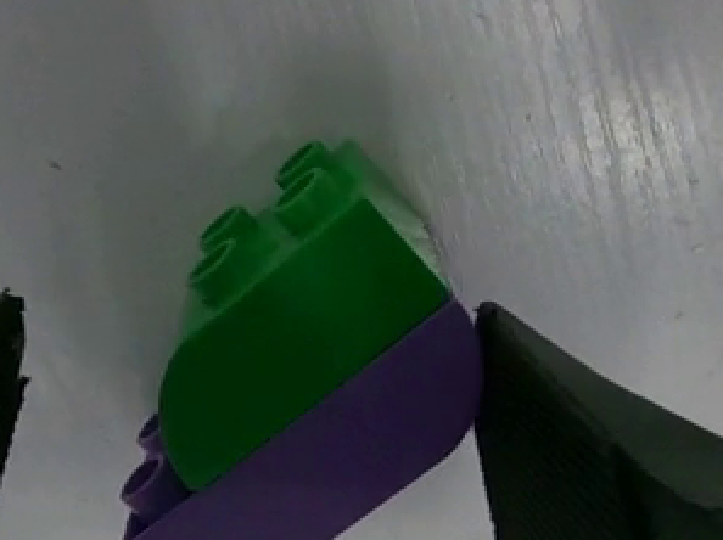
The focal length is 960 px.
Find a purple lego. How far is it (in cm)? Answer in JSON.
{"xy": [395, 419], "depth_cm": 12.8}
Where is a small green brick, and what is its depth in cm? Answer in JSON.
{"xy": [303, 285], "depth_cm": 12.6}
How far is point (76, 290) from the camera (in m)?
0.16
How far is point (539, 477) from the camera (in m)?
0.11
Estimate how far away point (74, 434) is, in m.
0.17
